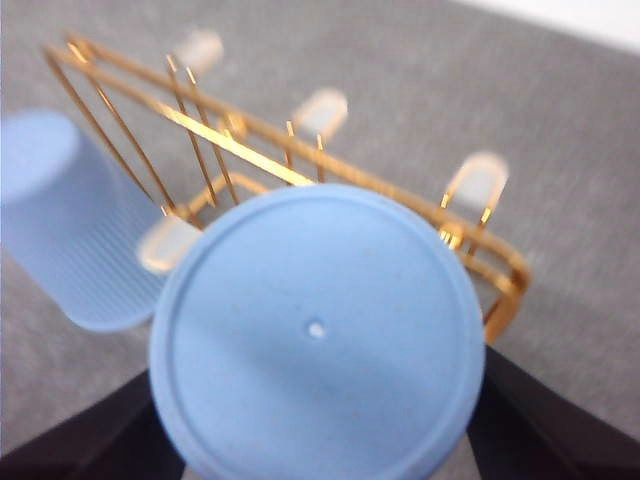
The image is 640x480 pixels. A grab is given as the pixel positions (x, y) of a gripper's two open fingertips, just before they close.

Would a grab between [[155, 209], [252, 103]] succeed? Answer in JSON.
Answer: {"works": true}

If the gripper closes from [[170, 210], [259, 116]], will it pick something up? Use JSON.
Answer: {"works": true}

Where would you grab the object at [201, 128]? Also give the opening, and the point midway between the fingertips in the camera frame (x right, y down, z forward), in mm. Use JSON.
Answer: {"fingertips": [[194, 197], [256, 137]], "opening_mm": 39, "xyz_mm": [-43, -31, 192]}

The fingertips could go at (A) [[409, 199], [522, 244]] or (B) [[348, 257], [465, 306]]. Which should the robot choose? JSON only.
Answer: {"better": "A", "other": "misses"}

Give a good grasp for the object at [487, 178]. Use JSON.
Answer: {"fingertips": [[421, 207], [508, 236]]}

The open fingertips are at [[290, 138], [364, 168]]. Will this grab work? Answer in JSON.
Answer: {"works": true}

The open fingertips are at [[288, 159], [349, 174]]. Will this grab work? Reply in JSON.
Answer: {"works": true}

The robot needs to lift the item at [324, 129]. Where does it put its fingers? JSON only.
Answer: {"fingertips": [[294, 140], [362, 161]]}

